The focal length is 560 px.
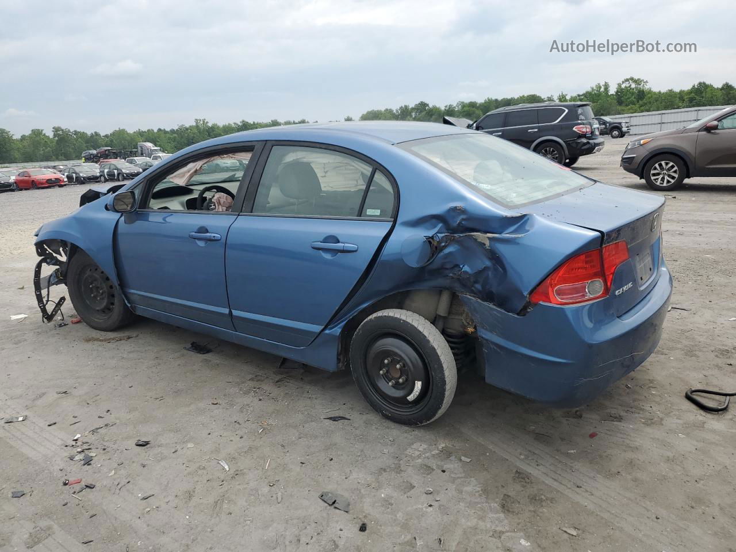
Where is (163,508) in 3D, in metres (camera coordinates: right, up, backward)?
(-0.97, -1.09, -2.64)

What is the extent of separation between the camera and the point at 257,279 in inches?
139

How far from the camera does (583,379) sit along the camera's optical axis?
2602 millimetres

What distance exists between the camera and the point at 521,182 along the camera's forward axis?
3277mm

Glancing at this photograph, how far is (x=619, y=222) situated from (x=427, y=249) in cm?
93

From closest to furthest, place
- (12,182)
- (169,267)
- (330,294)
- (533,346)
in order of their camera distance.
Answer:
(533,346), (330,294), (169,267), (12,182)

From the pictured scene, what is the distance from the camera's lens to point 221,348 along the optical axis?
4.52 meters

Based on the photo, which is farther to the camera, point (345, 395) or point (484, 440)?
point (345, 395)

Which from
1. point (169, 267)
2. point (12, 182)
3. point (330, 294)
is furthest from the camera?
point (12, 182)

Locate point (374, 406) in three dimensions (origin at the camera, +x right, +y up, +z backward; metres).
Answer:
(0.04, -0.76, -3.27)

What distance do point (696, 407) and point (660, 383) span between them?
30 cm

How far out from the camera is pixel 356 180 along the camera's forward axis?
10.6 ft

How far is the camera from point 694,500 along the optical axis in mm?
2498

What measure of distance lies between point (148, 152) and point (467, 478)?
6696cm

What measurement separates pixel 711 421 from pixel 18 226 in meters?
14.8

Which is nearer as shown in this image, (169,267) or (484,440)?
(484,440)

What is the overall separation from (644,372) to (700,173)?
8.44m

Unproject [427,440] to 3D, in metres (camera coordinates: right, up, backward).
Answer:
(0.33, -0.90, -3.07)

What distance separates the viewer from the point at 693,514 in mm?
2410

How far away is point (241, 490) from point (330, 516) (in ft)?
1.62

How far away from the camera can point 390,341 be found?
3070 millimetres

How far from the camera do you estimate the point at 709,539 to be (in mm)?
2275
